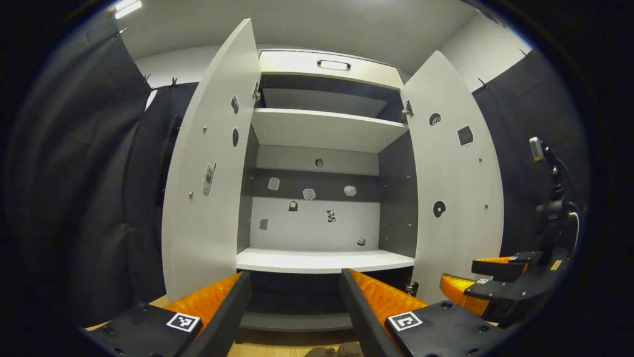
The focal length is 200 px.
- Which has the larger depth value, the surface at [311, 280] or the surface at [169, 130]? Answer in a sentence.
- The surface at [169, 130] is further away.
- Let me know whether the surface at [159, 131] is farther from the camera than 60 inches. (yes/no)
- No
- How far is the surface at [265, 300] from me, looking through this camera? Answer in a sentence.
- The depth is 22.8 inches.
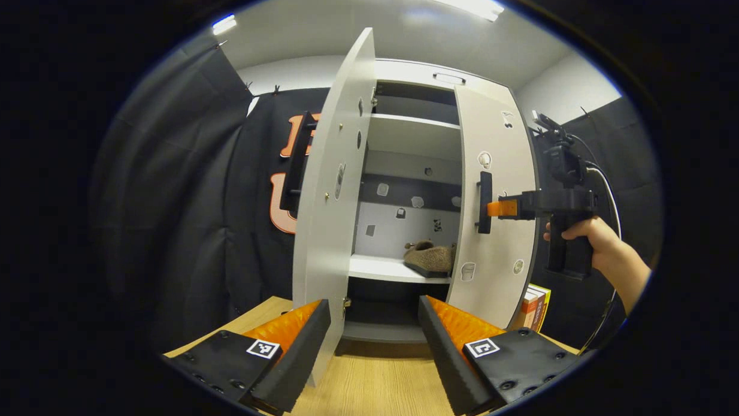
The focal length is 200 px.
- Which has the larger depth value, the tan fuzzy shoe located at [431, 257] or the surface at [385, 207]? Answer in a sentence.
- The surface at [385, 207] is further away.
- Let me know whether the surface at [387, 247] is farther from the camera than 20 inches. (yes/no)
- Yes
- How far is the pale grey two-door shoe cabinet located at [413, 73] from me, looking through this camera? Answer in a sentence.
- The depth is 18.9 inches.
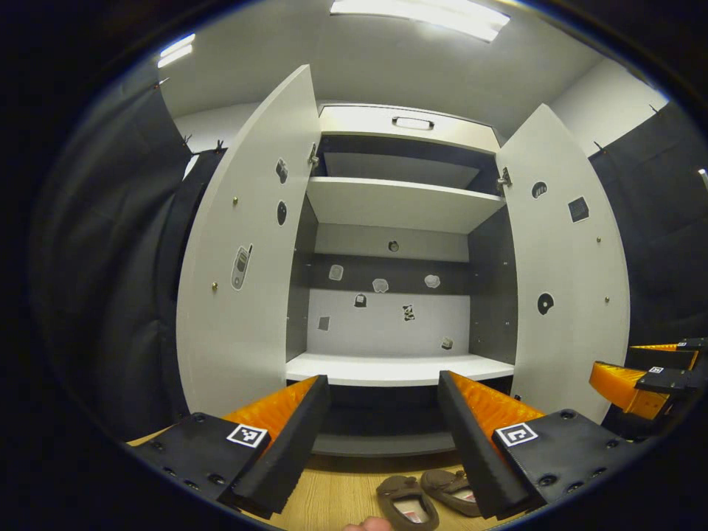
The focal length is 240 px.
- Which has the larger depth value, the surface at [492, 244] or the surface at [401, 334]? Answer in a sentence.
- The surface at [401, 334] is further away.
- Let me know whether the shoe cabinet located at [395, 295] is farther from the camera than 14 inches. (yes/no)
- Yes
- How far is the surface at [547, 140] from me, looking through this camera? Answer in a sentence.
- The depth is 10.9 inches.
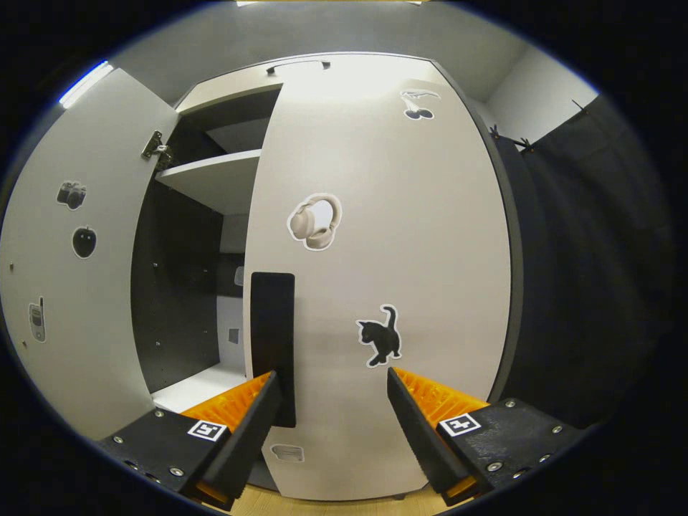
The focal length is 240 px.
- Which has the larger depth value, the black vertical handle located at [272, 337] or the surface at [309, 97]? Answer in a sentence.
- The surface at [309, 97] is further away.
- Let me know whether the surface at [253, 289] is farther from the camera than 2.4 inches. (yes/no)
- Yes
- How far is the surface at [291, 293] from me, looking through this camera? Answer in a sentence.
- The depth is 5.8 inches.
